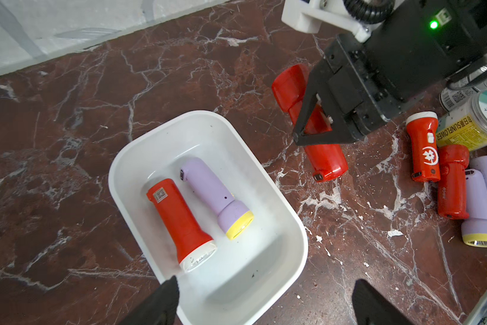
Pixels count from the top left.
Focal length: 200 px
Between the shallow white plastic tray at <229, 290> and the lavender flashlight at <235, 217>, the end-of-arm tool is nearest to the lavender flashlight.
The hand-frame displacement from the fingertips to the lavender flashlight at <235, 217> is 0.038 m left, 0.076 m down and 0.148 m forward.
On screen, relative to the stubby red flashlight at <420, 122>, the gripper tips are lower.
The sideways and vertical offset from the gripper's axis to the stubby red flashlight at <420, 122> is 0.285 m right and 0.003 m up.
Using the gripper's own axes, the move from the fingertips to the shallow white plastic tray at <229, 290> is 0.048 m left, 0.167 m down and 0.116 m forward.
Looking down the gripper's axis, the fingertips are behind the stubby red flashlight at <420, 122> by 0.306 m.
